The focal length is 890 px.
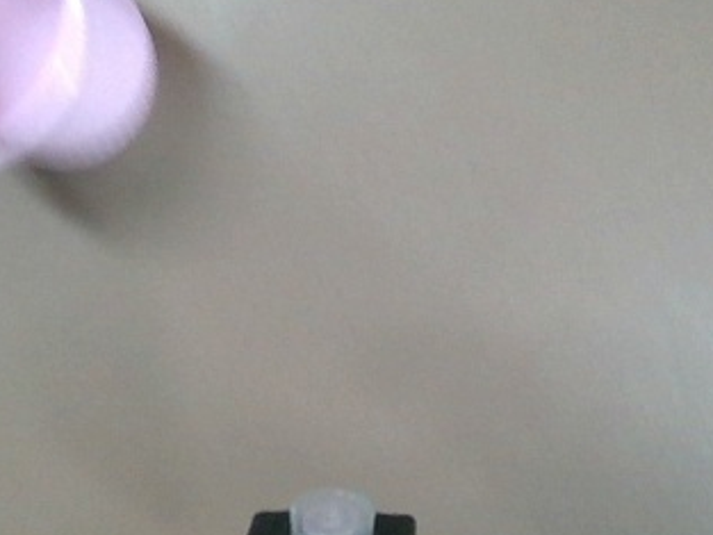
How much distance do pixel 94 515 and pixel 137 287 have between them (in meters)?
0.103

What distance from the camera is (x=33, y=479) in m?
0.389

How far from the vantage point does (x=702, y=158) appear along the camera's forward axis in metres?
0.363

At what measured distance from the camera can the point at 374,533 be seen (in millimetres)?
154

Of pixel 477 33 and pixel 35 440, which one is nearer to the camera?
pixel 477 33

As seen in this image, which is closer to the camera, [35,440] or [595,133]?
[595,133]

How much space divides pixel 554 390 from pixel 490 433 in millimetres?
33

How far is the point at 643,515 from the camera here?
0.381 m

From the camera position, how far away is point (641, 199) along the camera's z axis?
365mm

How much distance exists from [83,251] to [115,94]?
0.080 m

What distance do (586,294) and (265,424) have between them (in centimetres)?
14.8

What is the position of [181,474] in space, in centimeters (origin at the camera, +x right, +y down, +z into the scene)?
(-7.6, 9.0, 38.6)

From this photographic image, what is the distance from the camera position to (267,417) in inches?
15.04

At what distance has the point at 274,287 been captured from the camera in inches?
14.78

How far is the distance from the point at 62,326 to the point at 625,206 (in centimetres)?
24.4

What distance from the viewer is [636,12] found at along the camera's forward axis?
1.173ft

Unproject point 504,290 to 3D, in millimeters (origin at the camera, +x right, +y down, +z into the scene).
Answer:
(63, 10, 372)

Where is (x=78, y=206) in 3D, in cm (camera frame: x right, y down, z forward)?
(-11.6, -2.6, 37.5)

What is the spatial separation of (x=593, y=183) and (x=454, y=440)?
0.124 m

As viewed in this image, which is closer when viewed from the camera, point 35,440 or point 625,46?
point 625,46

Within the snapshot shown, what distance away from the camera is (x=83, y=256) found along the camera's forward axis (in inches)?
14.84
